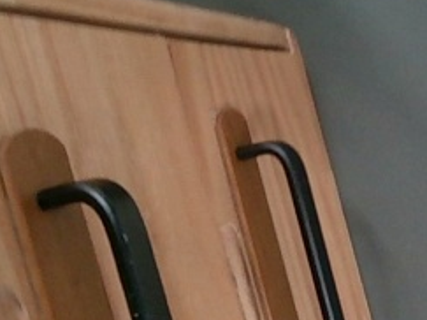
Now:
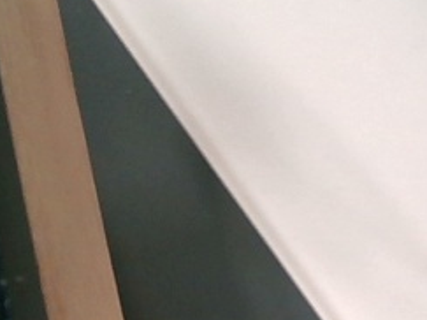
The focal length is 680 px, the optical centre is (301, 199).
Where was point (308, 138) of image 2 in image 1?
out of view
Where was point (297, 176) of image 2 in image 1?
out of view
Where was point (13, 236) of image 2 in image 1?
moved
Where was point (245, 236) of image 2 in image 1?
out of view
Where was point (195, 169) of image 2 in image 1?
out of view
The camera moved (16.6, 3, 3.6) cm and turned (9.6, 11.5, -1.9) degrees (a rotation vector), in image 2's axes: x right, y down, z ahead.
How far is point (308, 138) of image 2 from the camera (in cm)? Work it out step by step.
Match in image 1: out of view, so can't triangulate
Depth by eye ≈ 38.0 cm
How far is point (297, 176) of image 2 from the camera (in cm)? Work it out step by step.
Match in image 1: out of view, so can't triangulate
Depth by eye ≈ 38.2 cm
